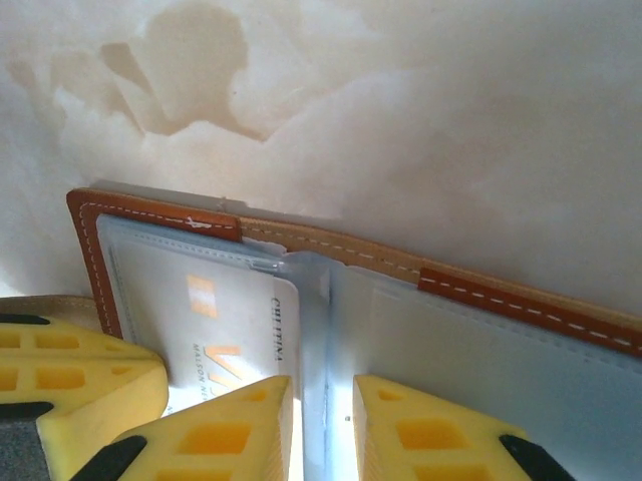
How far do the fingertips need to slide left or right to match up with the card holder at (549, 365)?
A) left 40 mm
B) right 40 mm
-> B)
